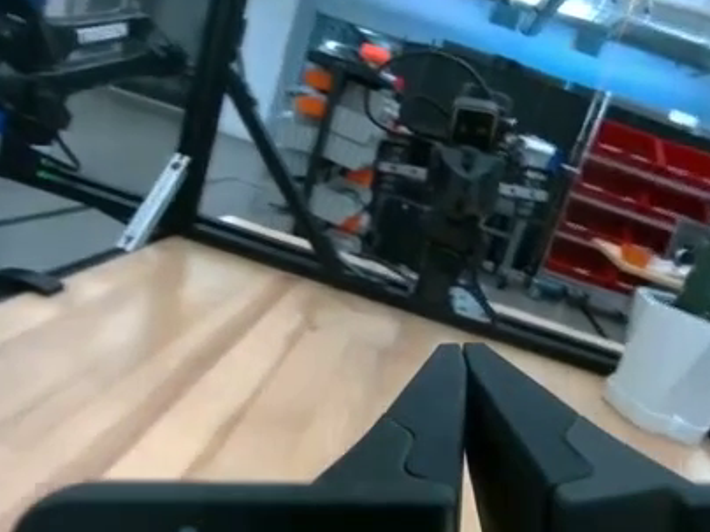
I'd like the distance from the camera to the spot at pixel column 549, row 237. 13.4 feet
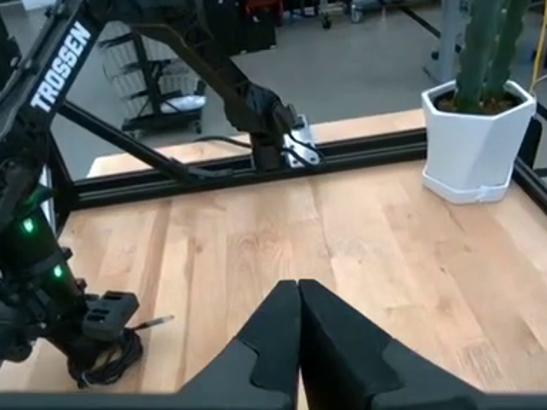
I'd like the distance from the camera to the spot at pixel column 322, row 108. 9.0 feet
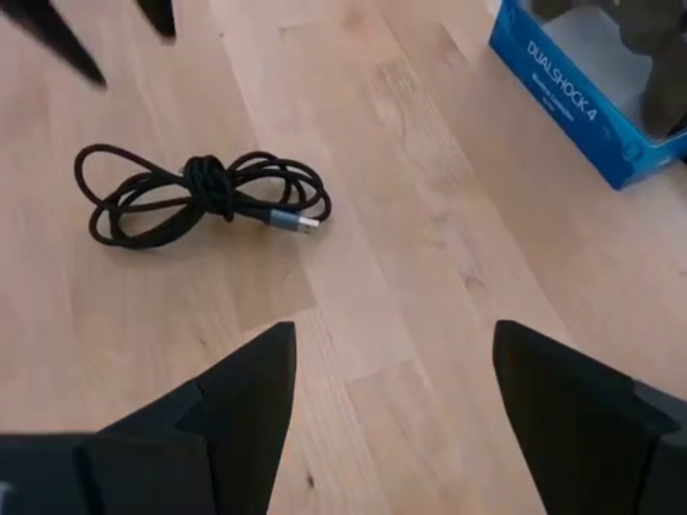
I'd like the distance from the camera to the spot at pixel column 437, row 481. 0.8 feet
